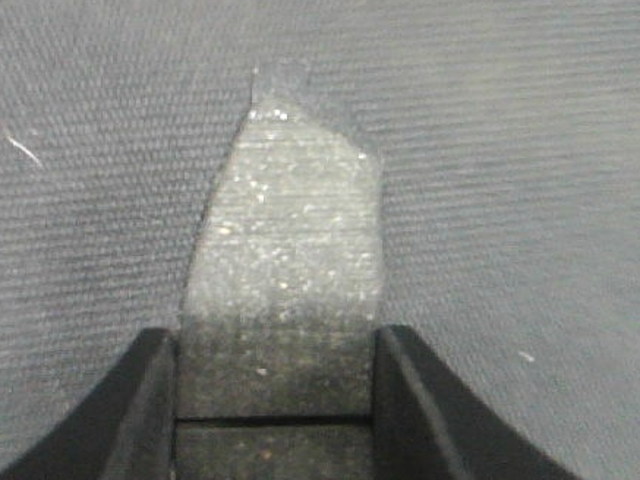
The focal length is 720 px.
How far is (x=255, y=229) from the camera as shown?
115 millimetres

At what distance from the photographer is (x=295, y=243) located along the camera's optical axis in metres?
0.115

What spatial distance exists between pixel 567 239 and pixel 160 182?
0.331 feet

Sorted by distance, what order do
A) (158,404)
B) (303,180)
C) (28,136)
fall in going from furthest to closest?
1. (28,136)
2. (303,180)
3. (158,404)

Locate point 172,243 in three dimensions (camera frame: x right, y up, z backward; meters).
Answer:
(-0.034, -0.001, -0.163)

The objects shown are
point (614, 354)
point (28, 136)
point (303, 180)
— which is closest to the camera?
point (303, 180)

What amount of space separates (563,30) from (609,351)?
0.267 feet

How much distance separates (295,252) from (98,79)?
7.4cm

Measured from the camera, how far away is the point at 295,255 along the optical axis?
4.52 inches

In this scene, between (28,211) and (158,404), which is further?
(28,211)

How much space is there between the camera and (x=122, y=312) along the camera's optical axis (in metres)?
0.161

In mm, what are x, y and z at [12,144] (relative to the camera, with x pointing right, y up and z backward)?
(-67, 21, -155)

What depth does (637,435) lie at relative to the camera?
190 mm

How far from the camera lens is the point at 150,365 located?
10.1cm

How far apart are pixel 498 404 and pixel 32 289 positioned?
11.2 cm

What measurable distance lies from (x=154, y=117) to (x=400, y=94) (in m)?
0.059

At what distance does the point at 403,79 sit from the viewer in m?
0.175

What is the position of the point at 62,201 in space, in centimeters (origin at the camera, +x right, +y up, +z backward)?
(-5.7, 0.8, -15.7)

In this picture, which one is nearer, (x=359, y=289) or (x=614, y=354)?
(x=359, y=289)

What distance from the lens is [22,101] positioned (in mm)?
155

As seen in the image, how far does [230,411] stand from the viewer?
110 millimetres

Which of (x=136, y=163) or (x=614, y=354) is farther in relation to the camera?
(x=614, y=354)

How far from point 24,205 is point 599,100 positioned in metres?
0.141
